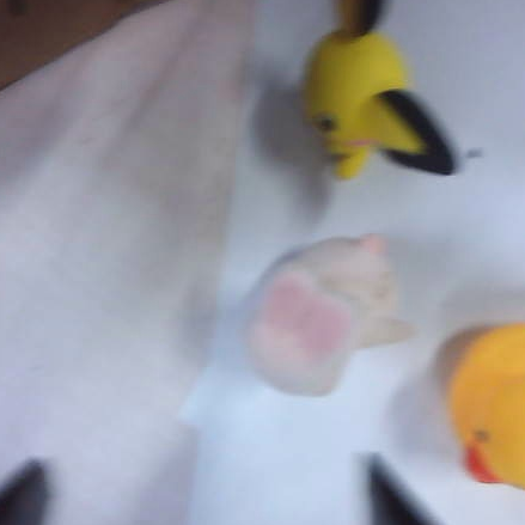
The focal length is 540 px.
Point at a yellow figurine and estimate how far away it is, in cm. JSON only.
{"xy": [359, 103], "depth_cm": 14.4}
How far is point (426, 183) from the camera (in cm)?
18.5
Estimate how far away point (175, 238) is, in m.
0.192
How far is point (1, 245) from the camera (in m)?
0.201
